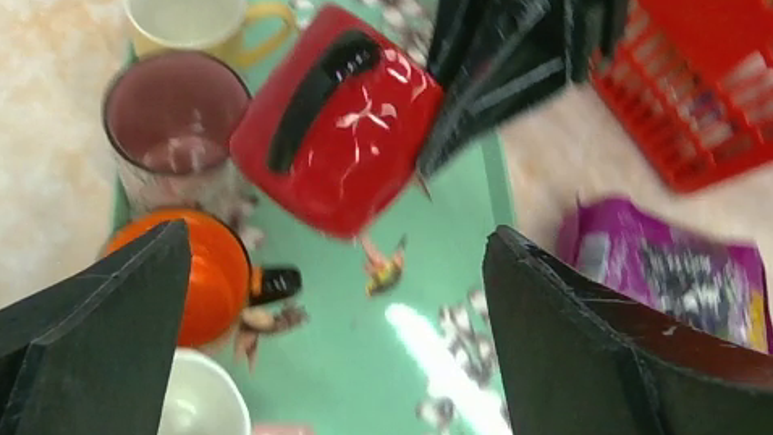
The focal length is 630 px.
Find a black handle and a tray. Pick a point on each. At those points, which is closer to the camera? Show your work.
Black handle: pixel (354, 54), depth: about 25.1 cm
Tray: pixel (387, 377), depth: about 44.5 cm
Comparison: 25.1 < 44.5
Closer: black handle
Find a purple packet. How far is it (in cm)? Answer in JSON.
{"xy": [705, 282], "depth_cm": 44.9}
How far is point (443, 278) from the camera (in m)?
0.484
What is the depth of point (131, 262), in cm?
11.5
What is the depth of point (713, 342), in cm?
8.1
